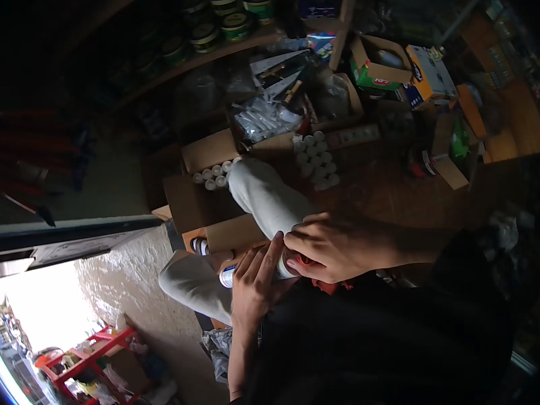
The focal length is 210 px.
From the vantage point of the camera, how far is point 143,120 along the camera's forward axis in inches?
28.08

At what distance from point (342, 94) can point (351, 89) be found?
0.058 meters

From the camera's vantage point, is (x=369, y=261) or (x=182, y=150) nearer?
(x=369, y=261)

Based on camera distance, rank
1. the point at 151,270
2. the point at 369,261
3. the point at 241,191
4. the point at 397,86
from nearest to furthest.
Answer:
the point at 369,261 < the point at 241,191 < the point at 397,86 < the point at 151,270

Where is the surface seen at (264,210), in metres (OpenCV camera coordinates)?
(-0.014, 0.020, 0.554)

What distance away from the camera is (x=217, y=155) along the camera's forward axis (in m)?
0.853

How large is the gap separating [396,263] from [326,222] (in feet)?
0.340

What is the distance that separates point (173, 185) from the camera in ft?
2.558

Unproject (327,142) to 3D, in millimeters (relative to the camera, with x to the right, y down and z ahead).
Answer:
(263, -274, 900)

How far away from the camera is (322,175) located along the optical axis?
0.854 meters

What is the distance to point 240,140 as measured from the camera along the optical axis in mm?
840

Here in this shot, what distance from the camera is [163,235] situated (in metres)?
1.133

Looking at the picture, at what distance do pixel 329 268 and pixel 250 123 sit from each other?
727 mm

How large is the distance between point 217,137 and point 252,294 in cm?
72.9

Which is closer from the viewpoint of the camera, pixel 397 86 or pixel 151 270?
pixel 397 86

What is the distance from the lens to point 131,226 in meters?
0.849

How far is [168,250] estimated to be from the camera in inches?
44.65

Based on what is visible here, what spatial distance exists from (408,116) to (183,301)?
4.263 feet

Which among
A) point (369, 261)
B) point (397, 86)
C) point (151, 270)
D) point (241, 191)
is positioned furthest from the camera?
point (151, 270)

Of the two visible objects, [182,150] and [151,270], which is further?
[151,270]

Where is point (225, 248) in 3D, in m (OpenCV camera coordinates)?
(-0.189, 0.193, 0.845)

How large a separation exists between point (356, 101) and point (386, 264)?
846mm

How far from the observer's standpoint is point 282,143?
0.858m
